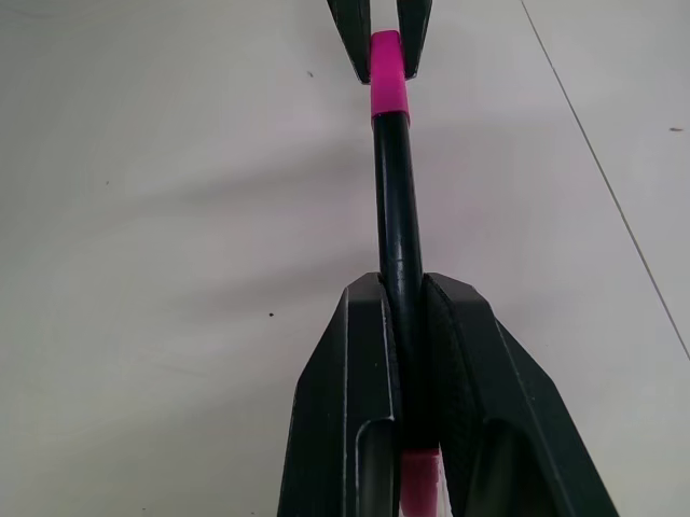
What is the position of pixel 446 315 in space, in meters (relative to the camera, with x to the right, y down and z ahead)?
(0.018, 0.010, 0.072)

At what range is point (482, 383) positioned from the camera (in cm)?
6.0

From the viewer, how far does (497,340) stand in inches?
2.60

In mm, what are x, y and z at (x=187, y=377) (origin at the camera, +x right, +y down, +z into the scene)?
(-60, 47, 166)

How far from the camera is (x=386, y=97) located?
4.39 inches

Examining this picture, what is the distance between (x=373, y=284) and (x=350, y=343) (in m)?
0.02

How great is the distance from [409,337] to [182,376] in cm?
11.5

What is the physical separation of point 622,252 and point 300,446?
0.739ft

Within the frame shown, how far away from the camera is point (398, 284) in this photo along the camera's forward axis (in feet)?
0.29

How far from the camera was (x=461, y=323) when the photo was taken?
6.9cm

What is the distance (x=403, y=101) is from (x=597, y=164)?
0.18m

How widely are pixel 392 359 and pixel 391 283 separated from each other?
0.03m

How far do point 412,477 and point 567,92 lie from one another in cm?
24.8

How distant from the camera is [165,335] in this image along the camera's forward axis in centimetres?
17.1

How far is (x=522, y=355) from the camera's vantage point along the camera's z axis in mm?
65

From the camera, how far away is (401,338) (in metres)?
0.08

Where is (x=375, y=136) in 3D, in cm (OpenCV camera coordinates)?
(0.9, -3.1, 10.7)

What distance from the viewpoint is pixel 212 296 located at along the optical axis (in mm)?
180
